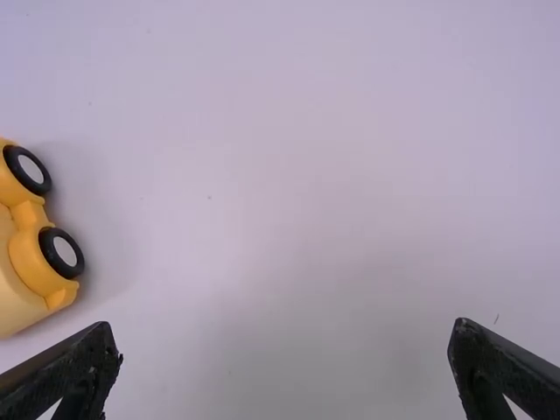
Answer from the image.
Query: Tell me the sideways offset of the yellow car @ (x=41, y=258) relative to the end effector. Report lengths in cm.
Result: Left: 10 cm
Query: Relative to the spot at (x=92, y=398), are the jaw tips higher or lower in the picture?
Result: Higher
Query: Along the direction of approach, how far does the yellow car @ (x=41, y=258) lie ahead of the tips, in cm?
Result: ~5 cm
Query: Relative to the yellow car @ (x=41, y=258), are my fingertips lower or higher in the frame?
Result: Lower
